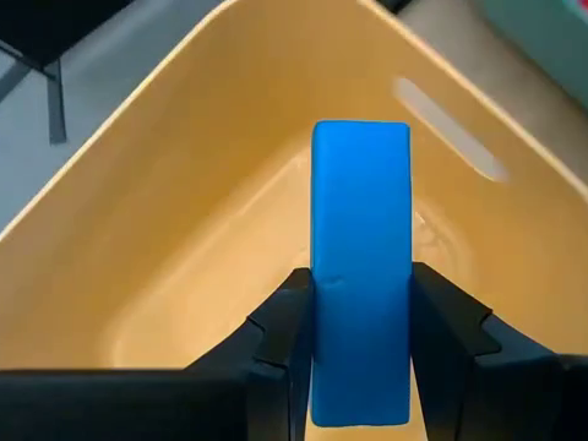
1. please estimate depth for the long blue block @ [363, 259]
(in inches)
Relative to the camera, the long blue block @ [363, 259] sits at a depth of 3.7 inches.
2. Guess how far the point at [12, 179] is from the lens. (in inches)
Relative to the camera, the point at [12, 179] sits at a depth of 49.6 inches.
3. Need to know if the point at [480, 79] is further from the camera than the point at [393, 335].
Yes
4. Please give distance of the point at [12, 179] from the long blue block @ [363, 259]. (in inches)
From the point at [12, 179] to the long blue block @ [363, 259] it is 58.0 inches.
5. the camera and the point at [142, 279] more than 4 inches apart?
Yes
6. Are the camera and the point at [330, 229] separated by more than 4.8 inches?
No
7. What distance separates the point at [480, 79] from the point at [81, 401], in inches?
Straight-line distance, the point at [480, 79] to the point at [81, 401]: 10.5 inches.
